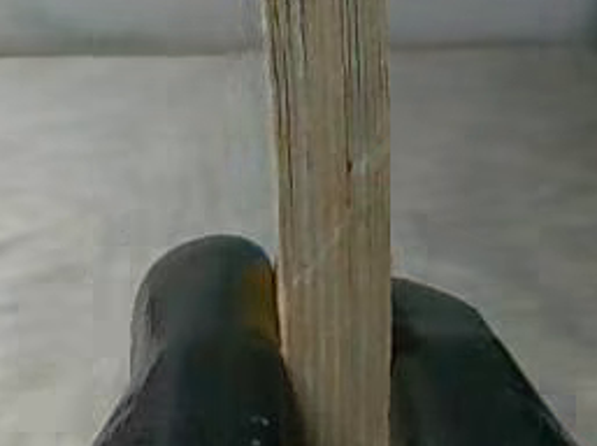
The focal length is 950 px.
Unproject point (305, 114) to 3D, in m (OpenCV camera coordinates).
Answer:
(0.000, -0.008, 0.073)

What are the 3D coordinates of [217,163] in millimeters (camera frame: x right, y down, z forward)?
(-90, -64, 1022)

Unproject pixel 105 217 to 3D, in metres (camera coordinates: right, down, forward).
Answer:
(-0.189, -0.005, 0.910)

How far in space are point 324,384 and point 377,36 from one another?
27 mm

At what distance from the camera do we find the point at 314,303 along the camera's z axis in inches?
2.81

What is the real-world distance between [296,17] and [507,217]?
887mm

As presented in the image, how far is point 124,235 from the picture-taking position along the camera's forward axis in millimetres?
880

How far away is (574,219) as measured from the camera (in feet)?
3.06

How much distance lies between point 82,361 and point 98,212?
23.5 cm

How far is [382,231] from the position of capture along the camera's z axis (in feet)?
0.24

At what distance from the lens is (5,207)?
91.9cm

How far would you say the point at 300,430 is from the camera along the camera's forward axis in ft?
0.23

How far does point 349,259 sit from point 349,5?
20 mm

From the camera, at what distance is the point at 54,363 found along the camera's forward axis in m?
0.71

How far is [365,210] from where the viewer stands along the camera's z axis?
72mm

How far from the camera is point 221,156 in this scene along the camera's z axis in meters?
1.03
